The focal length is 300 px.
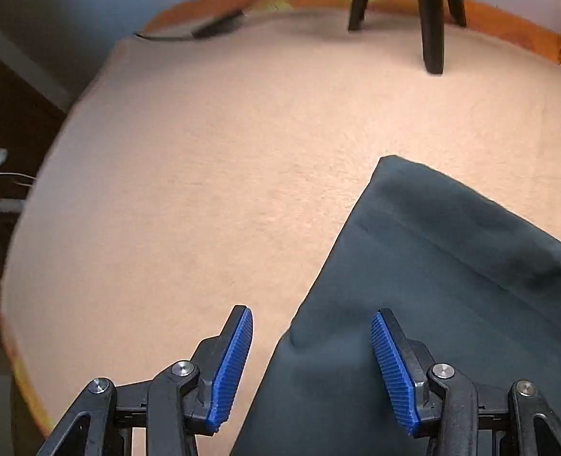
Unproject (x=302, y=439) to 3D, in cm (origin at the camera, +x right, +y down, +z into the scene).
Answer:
(0.7, 9.3, 10.6)

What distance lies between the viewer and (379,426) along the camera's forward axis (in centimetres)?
9.8

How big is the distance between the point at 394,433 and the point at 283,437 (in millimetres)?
49

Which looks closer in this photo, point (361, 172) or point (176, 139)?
point (361, 172)

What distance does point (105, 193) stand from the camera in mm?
228

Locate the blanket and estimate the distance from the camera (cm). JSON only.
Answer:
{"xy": [466, 318], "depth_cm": 10.7}

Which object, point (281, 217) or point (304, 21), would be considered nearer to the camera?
point (281, 217)

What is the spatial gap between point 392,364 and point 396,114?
144 millimetres

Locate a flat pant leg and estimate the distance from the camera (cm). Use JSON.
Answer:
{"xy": [473, 286], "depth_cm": 11.0}

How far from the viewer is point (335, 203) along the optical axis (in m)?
0.154

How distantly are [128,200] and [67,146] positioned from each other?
0.201 meters

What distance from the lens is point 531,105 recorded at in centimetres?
13.1

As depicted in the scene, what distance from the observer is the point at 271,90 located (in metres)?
0.199

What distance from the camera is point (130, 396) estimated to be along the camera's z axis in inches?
2.56

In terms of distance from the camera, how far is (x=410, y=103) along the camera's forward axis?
16.1 centimetres

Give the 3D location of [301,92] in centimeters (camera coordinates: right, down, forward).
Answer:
(1.3, -9.5, 19.0)

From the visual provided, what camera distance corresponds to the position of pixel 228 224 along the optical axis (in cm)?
17.2

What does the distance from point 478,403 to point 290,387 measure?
84 mm
